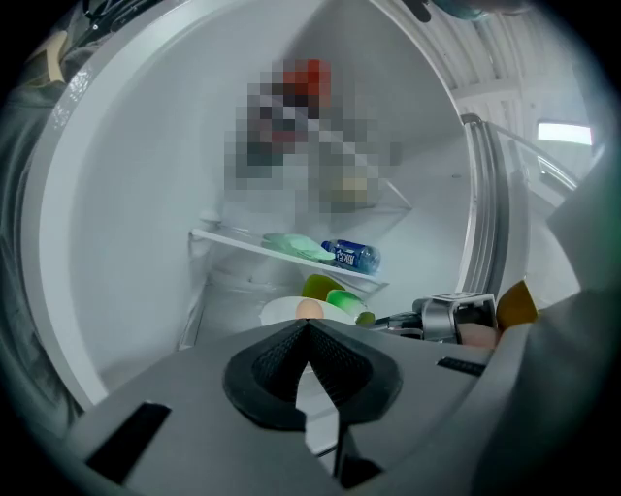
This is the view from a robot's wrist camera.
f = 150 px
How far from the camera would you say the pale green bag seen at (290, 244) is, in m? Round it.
0.24
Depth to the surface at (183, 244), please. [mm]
133
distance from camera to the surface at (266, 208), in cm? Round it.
44
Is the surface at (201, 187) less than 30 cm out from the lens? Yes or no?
Yes.
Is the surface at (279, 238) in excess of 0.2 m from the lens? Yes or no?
Yes.
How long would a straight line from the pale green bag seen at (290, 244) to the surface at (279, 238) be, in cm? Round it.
5
